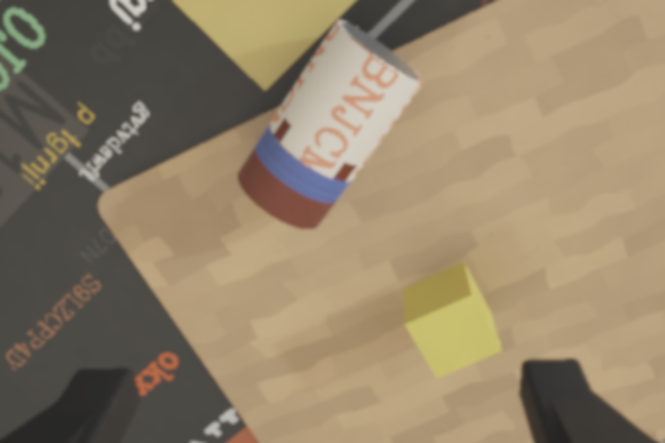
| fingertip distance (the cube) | 5.0 inches |
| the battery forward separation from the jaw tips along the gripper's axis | 4.1 inches |
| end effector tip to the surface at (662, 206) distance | 7.0 inches |
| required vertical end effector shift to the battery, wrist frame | Up: 0.5 inches |
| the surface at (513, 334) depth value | 10.5 inches |
